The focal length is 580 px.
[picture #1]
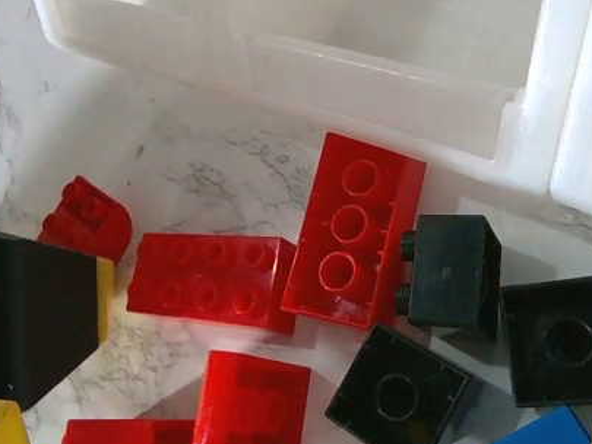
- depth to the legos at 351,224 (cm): 18.9
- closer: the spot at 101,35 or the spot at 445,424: spot at 445,424
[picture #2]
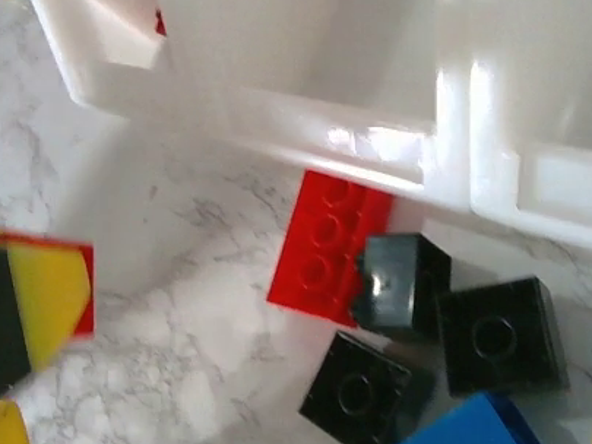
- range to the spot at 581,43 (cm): 18.8
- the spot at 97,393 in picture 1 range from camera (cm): 23.9
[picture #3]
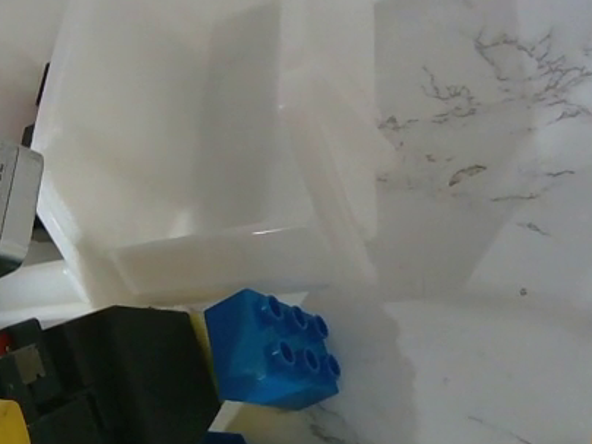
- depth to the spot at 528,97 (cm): 21.4
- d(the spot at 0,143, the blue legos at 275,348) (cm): 10.9
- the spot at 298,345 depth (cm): 20.4
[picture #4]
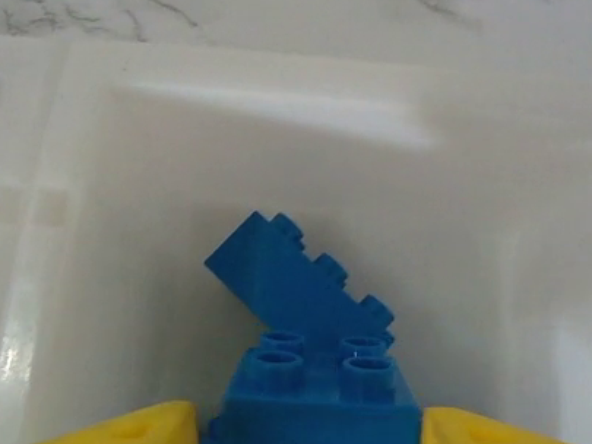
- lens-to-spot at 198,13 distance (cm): 20.4
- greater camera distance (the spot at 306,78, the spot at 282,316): spot at 282,316
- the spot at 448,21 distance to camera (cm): 19.8
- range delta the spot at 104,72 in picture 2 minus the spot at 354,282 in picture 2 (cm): 9.0
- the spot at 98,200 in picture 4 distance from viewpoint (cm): 10.4
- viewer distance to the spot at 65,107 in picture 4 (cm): 10.9
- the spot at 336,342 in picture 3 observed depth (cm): 22.1
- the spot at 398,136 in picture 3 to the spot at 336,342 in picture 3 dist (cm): 8.8
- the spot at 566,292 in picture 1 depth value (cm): 15.0
